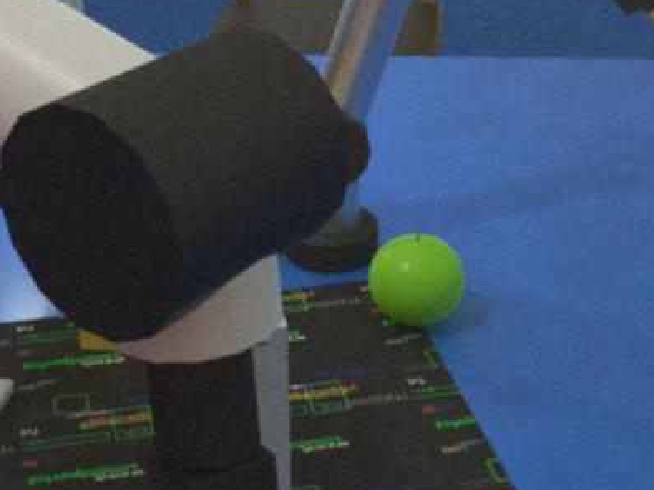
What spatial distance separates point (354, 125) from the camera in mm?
1166

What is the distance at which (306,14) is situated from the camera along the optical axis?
103.02 inches

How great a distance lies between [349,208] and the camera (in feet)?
4.012

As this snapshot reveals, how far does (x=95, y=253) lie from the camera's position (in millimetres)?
548

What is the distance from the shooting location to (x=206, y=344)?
1.884 feet

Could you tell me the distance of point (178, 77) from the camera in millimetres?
550

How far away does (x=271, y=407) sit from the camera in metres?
0.802

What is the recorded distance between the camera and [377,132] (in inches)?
60.02
